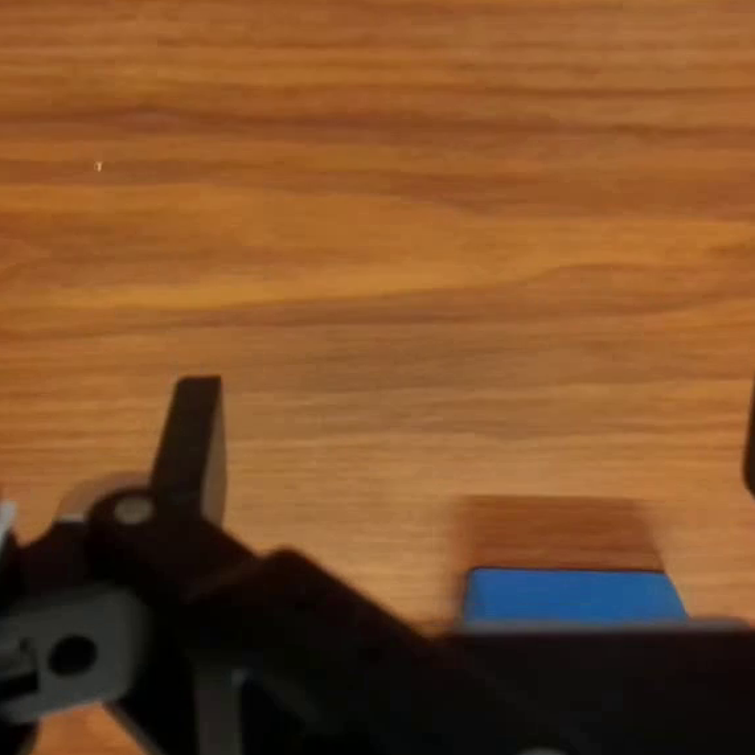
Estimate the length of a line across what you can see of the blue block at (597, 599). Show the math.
True size ≈ 6.3 cm
Opposite edges: (464, 597), (681, 601)
Size in the image = sqrt((681 - 464)^2 + (601 - 597)^2) = 217 px
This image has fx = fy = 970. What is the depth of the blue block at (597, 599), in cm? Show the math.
Distance from the camera = focal length * true size / size in the image = 970 * 6.3 / 217 = 28.2 cm
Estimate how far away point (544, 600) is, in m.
0.283
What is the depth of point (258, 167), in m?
0.243
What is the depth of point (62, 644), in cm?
10.8
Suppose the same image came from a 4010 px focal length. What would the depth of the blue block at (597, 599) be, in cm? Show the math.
Distance from the camera = focal length * true size / size in the image = 4010 * 6.3 / 217 = 116.4 cm
